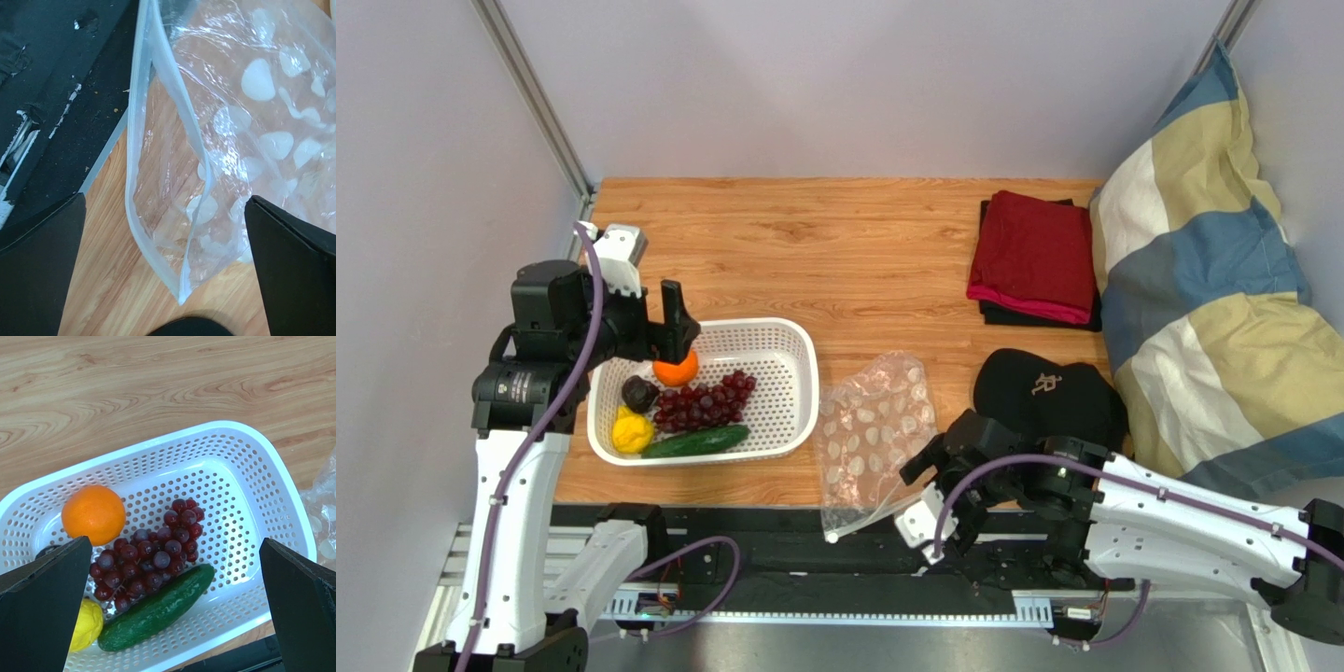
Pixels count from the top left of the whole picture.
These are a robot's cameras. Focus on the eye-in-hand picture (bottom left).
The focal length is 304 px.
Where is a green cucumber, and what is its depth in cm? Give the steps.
Location: (158, 609)
Edges: (99, 648), (213, 576)
Span in the image = sqrt((213 - 99)^2 + (648 - 576)^2) = 135 px
Real span ≈ 16.6 cm
Distance from the camera = focal length * real span / span in the image = 304 * 16.6 / 135 = 37.4 cm
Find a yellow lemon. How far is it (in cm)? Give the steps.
Location: (86, 623)
Edges: (82, 650), (95, 602)
Span in the image = sqrt((95 - 82)^2 + (650 - 602)^2) = 50 px
Real span ≈ 5.6 cm
Distance from the camera = focal length * real span / span in the image = 304 * 5.6 / 50 = 34.0 cm
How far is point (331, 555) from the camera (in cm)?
45.1
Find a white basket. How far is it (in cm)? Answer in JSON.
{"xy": [288, 525], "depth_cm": 38.7}
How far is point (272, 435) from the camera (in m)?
0.475
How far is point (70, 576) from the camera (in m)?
0.121
